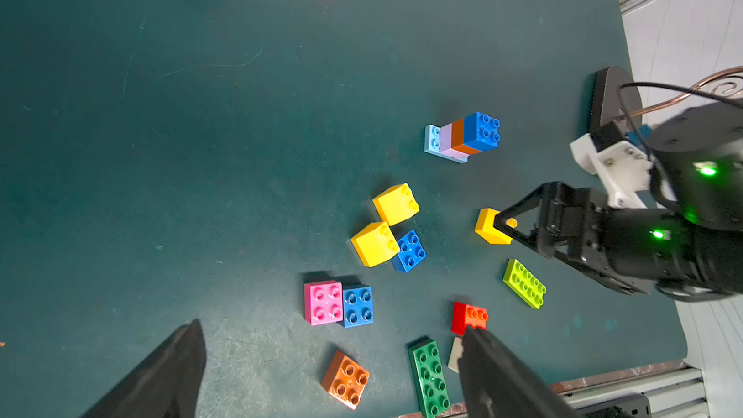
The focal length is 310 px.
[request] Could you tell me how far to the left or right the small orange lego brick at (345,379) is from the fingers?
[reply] 11 mm right.
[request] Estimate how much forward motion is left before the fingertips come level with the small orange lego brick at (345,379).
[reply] About 106 mm.
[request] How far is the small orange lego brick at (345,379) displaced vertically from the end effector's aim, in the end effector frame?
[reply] 191 mm down.
